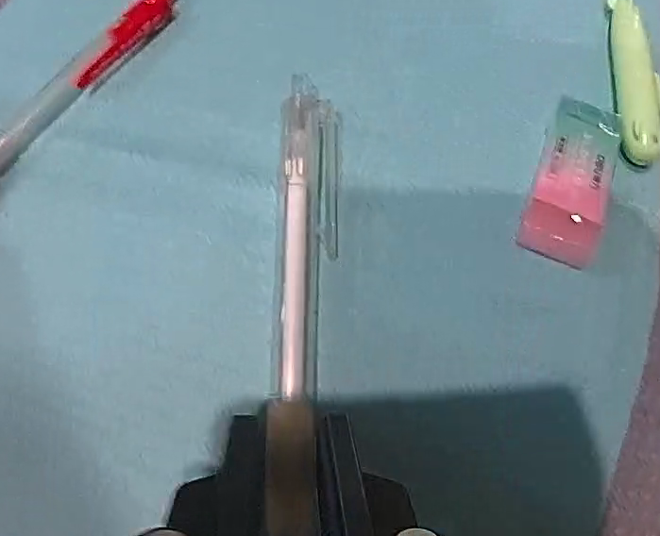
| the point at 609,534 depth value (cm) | 12 |
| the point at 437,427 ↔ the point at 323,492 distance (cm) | 4 |
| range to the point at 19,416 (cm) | 14 |
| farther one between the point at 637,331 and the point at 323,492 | point at 637,331 |
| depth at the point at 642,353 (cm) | 13 |
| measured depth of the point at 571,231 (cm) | 14 |
